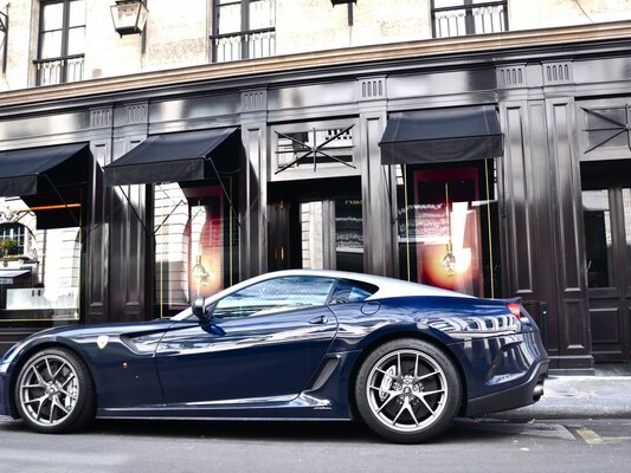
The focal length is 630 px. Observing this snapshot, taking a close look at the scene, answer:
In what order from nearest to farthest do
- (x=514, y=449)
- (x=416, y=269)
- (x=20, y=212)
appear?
(x=514, y=449)
(x=416, y=269)
(x=20, y=212)

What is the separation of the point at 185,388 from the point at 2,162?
731 centimetres

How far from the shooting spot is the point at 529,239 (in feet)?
28.4

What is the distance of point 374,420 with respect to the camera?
4.65m

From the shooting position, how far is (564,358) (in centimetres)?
838

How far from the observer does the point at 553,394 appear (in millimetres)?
6725

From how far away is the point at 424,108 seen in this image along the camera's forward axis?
366 inches

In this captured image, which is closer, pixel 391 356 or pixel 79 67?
pixel 391 356

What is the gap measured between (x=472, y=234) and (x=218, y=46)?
5292mm

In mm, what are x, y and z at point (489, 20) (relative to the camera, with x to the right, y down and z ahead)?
(2663, -3306, 9583)

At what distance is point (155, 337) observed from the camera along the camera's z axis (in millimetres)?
5147

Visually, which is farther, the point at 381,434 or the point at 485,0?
the point at 485,0

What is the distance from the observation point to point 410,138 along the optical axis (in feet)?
27.4

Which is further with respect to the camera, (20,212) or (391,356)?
(20,212)

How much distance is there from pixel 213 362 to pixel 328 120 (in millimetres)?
5590

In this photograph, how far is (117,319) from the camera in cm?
1010

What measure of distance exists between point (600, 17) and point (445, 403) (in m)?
7.00

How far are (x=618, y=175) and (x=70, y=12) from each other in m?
9.98

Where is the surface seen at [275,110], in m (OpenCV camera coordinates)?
(-0.63, -1.97, 9.82)

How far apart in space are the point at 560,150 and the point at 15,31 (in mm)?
9766

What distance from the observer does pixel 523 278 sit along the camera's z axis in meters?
8.61

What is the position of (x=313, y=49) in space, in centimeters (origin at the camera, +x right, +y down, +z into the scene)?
(-4, -298, 999)

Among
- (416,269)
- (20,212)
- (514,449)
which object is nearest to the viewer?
(514,449)
